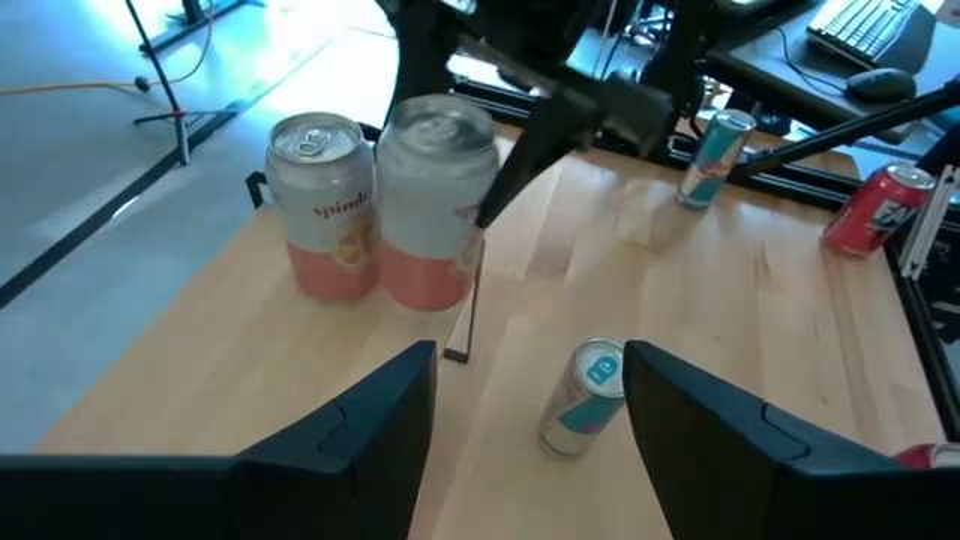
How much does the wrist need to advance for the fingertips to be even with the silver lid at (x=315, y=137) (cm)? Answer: 19.9 cm.
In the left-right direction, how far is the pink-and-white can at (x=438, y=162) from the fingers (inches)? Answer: Left by 1.3 in.
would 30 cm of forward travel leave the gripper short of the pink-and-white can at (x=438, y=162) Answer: No.
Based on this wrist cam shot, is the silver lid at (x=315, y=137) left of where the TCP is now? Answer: Yes.
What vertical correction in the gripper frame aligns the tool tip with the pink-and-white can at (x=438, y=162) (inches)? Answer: Up by 1.0 in.
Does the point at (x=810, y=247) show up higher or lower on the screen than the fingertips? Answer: Higher.
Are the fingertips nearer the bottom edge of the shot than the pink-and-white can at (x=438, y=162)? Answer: Yes.
